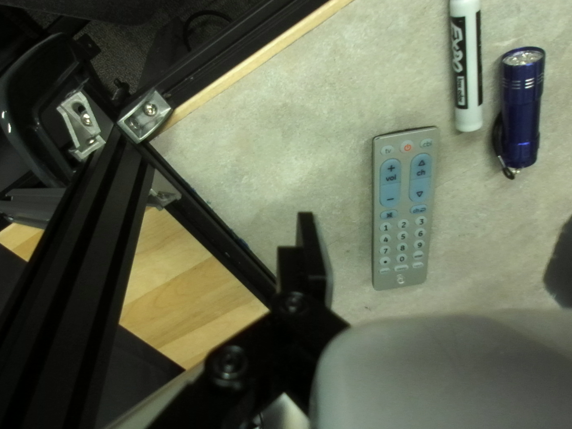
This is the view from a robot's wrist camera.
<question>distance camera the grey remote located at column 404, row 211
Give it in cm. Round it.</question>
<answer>approximately 34 cm</answer>
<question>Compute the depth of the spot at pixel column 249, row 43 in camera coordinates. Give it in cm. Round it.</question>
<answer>approximately 27 cm</answer>
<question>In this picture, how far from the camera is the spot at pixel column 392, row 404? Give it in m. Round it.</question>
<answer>approximately 0.07 m</answer>
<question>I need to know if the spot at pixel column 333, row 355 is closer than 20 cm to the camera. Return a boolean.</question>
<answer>true</answer>
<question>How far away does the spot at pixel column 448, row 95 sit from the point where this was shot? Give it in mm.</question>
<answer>approximately 315 mm</answer>
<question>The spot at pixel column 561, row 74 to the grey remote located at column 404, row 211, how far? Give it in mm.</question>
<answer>approximately 146 mm</answer>
